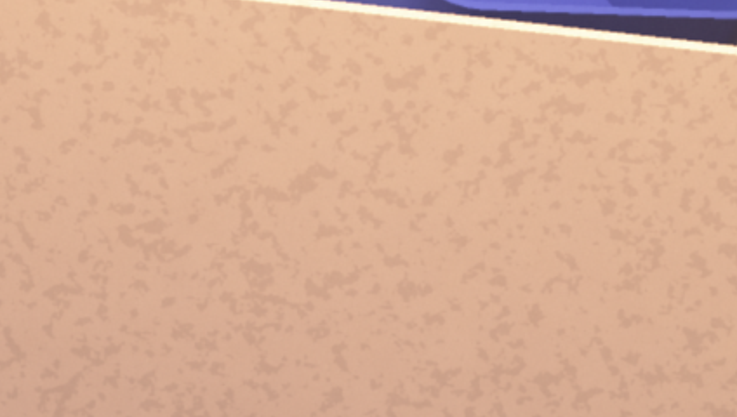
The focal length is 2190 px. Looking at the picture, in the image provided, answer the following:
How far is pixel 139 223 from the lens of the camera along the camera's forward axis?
62.9 centimetres

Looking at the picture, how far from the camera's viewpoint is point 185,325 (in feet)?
2.102

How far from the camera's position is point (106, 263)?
63.5 centimetres

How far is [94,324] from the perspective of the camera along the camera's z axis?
0.643 metres

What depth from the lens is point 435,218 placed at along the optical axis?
0.619 metres

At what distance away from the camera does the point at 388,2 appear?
2.201 feet

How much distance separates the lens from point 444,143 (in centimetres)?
60.9
